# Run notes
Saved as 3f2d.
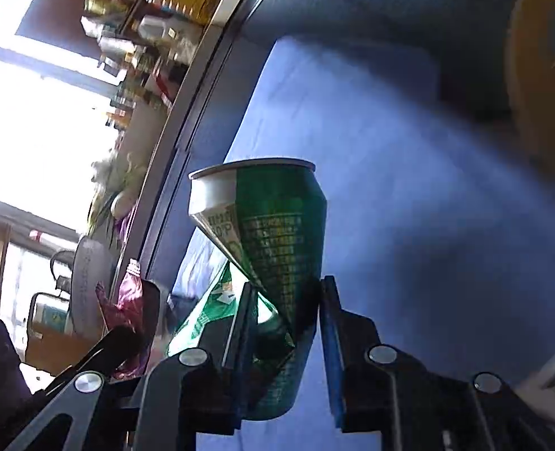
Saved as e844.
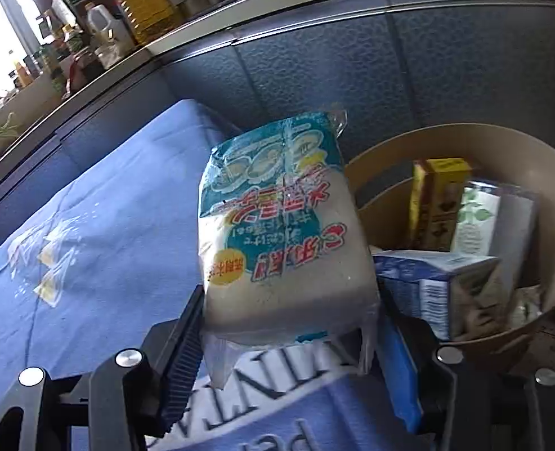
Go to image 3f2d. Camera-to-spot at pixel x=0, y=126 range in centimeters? 118.9
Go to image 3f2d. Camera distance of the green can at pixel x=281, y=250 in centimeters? 12.5
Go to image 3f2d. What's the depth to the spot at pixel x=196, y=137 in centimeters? 89.2
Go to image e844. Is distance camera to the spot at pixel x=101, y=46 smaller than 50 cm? No
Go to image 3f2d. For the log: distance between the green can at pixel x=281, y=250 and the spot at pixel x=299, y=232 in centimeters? 0.9
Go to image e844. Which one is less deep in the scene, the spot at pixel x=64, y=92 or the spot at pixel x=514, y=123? spot at pixel x=514, y=123
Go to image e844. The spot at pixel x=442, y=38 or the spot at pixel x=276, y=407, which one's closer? spot at pixel x=276, y=407
